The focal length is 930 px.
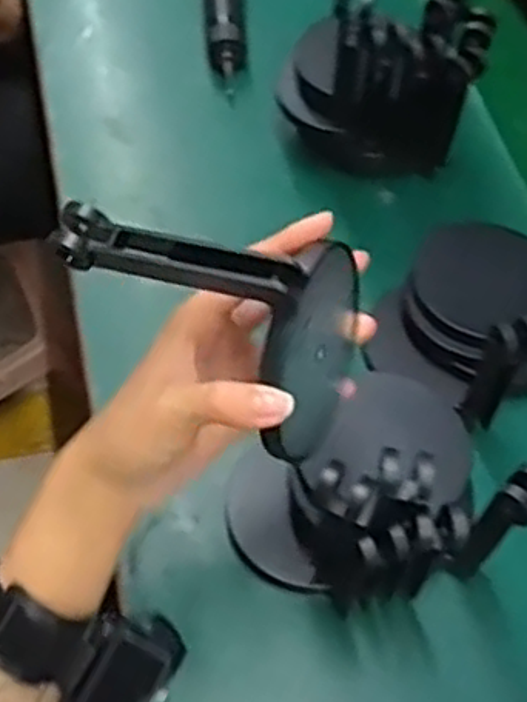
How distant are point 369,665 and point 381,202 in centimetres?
34.4

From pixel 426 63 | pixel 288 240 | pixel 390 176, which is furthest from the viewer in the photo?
pixel 390 176

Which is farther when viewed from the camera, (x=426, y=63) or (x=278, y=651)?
(x=426, y=63)

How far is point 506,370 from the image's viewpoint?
1.760ft

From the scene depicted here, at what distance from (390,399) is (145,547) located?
0.565 feet

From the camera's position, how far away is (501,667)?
1.661ft

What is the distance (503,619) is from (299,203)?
0.34 metres

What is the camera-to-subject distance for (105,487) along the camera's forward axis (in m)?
0.42

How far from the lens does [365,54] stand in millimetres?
620

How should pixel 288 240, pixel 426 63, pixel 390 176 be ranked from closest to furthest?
1. pixel 288 240
2. pixel 426 63
3. pixel 390 176

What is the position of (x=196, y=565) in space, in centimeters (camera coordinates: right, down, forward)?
(-4.0, 12.7, 55.2)

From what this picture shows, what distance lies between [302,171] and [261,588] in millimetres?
334

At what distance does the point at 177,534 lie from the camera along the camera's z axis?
561mm

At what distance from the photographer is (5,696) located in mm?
416

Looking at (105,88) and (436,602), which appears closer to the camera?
(436,602)

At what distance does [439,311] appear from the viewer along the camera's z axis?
60.8 cm

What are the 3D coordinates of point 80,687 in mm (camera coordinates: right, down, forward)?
(-83, 152, 420)

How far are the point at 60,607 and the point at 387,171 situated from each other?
0.43 m

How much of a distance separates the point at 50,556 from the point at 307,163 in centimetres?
41.6

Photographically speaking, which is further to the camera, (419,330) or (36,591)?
(419,330)

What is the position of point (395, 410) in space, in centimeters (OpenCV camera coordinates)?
(7.9, 3.6, 56.3)

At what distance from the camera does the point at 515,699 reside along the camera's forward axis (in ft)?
1.61

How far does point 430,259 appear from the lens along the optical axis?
24.90 inches
